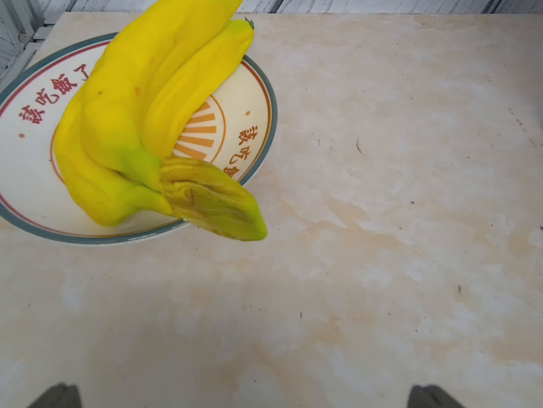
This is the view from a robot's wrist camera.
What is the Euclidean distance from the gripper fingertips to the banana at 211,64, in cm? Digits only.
20.2
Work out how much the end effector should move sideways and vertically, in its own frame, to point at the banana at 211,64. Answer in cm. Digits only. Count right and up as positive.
-1.4, 5.2
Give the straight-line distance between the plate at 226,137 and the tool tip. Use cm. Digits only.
17.5
